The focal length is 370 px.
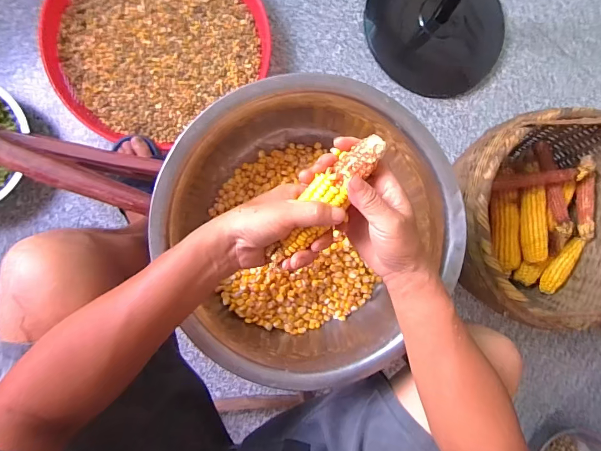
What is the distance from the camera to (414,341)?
0.395 m

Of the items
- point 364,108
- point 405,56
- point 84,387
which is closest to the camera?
point 84,387

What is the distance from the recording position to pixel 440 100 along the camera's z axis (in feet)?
3.095

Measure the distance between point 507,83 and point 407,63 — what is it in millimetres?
264

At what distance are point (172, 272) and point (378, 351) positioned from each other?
0.814ft

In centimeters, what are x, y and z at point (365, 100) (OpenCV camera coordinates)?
(7.4, -13.9, 41.7)

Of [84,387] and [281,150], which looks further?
[281,150]

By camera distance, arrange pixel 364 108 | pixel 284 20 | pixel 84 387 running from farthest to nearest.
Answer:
pixel 284 20 > pixel 364 108 > pixel 84 387

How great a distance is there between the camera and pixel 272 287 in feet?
1.580

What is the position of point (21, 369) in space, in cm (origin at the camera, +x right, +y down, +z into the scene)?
(-22.7, 11.7, 31.3)

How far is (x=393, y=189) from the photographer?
37.0cm

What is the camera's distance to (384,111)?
420 mm

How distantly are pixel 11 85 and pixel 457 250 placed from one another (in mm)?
977

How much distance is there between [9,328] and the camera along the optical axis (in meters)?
0.346

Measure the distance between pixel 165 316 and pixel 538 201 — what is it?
0.766 metres

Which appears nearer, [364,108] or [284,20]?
[364,108]

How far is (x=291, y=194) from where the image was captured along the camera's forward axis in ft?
1.256

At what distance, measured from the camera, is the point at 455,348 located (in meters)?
0.372

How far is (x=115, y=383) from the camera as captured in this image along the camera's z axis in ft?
1.126

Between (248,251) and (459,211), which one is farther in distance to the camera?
(459,211)

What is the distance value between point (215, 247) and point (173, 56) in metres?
0.673

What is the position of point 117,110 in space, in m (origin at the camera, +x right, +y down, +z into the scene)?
(-0.403, -0.254, 0.842)

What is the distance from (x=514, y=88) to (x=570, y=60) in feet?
0.609
